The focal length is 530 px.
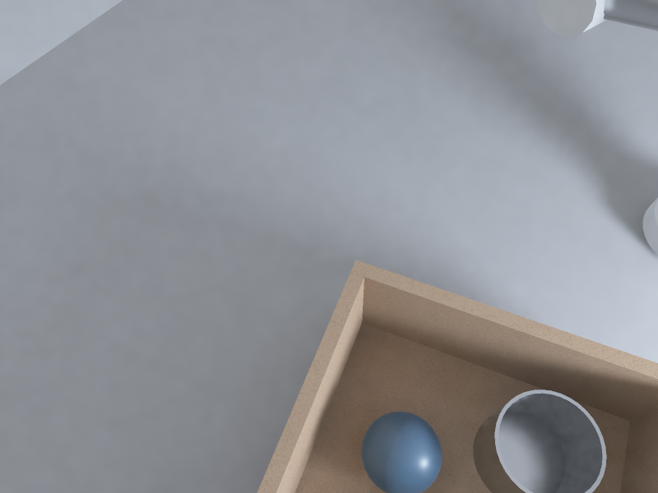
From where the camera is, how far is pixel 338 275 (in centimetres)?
59.3

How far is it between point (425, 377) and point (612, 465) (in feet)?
0.606

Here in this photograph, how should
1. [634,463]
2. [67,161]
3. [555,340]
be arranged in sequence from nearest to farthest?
[555,340], [634,463], [67,161]

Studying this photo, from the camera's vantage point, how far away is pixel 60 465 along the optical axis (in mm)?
509

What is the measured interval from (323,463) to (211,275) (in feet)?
0.776

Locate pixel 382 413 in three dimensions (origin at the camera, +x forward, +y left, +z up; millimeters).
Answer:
(518, -53, -164)

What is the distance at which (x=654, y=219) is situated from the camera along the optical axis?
0.579 meters

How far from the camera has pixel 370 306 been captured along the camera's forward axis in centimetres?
51.2

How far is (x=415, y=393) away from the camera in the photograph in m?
0.526

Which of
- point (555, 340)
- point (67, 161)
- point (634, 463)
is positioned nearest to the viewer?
point (555, 340)

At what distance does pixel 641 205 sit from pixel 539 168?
0.403 feet

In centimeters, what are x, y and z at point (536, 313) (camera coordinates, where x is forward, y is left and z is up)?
(56.3, -22.2, -7.2)

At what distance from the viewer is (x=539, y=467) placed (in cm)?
48.6

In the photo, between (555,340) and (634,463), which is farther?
(634,463)

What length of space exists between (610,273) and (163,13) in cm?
72.4

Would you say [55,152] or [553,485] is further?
[55,152]

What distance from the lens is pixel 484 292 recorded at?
577mm

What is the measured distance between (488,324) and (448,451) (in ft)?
0.466

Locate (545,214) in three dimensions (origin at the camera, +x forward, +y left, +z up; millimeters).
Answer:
(620, -255, 38)

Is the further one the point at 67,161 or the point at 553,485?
the point at 67,161

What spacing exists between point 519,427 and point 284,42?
0.597 metres

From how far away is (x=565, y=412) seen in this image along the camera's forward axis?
0.456 m

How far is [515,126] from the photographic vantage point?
2.240 feet
